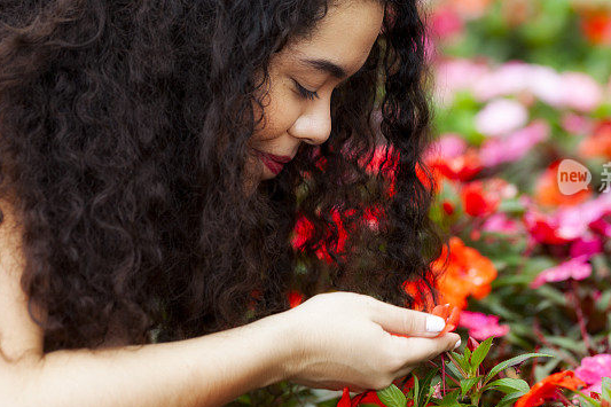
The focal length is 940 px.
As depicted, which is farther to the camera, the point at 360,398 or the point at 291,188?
the point at 291,188

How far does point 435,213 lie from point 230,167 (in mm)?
832

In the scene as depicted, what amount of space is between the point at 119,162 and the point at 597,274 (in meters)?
1.23

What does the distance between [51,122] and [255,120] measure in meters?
0.32

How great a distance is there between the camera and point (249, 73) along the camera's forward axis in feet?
4.87

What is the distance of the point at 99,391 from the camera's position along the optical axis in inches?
51.8

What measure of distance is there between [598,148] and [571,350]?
1048mm

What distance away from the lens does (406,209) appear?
1914mm

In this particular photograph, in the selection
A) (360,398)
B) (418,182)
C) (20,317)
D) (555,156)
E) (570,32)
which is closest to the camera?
(20,317)

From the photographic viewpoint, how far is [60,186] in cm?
140

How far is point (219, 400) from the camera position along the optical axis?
56.0 inches

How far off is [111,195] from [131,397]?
30 cm

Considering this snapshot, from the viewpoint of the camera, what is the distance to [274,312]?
6.24 ft

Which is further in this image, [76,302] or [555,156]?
[555,156]

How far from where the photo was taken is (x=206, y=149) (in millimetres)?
1488

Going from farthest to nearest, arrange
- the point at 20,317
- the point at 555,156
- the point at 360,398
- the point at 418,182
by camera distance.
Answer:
the point at 555,156
the point at 418,182
the point at 360,398
the point at 20,317

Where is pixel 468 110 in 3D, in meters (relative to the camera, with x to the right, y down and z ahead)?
(0.58, -0.33, 3.33)

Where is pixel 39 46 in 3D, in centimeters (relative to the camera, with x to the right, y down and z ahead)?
(-39, -23, 139)

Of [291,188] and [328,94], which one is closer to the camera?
[328,94]

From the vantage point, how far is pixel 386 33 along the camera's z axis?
181 cm

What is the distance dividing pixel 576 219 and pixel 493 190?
226mm

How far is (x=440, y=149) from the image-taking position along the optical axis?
2.92 m

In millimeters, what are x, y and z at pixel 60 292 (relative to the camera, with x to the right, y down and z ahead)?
(-352, 128, 1378)
